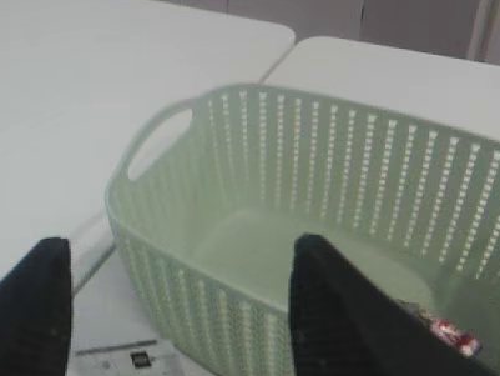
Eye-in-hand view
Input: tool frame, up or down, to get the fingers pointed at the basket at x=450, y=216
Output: Go down.
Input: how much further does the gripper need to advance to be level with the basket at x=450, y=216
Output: Approximately 0.214 metres.
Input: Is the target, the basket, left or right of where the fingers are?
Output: Looks like right.
